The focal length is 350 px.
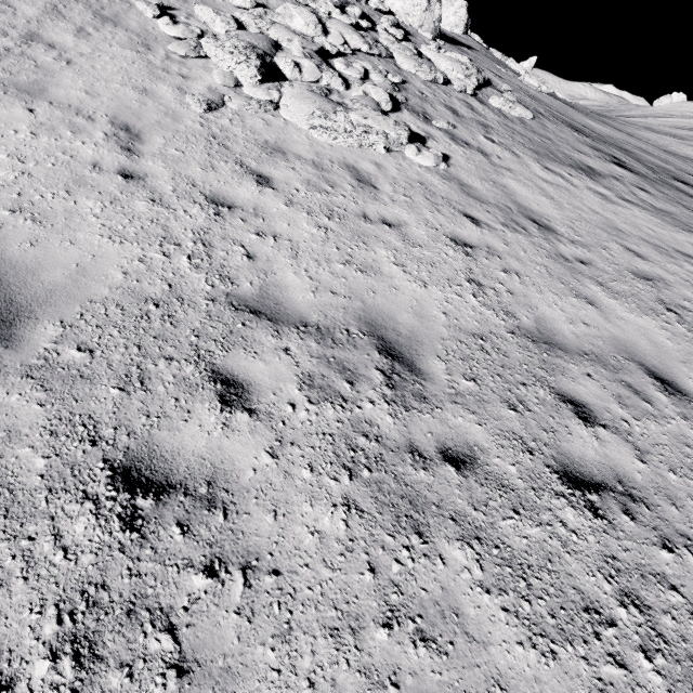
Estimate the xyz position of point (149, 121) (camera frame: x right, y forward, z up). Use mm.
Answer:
(-3507, 6184, 4010)

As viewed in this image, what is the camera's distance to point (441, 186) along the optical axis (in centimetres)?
755

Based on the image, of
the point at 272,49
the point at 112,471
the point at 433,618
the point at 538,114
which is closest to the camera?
the point at 433,618

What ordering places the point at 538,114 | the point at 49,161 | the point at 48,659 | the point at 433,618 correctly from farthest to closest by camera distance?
1. the point at 538,114
2. the point at 49,161
3. the point at 433,618
4. the point at 48,659

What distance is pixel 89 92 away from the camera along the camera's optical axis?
6246mm

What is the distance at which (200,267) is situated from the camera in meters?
4.44

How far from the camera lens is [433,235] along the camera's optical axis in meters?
6.15

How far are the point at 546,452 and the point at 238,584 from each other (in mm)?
3235

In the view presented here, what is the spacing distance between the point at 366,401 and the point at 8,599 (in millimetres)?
2940

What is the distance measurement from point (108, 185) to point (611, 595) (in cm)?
738

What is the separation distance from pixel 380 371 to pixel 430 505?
1.48 m

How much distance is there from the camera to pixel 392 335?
4.45m

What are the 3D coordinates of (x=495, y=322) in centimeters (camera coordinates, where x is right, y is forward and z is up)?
(220, 512, 36)

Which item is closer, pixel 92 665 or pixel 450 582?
pixel 92 665

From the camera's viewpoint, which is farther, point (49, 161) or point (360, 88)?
point (360, 88)

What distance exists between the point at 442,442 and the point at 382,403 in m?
0.72

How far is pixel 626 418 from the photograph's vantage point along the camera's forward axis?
4359 millimetres

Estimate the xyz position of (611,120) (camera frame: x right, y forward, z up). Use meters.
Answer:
(26.77, 35.03, 22.83)

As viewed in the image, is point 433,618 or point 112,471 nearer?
point 433,618

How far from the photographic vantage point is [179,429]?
307 centimetres

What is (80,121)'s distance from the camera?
565cm

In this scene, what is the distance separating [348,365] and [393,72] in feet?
41.1

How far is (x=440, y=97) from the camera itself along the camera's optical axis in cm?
1179
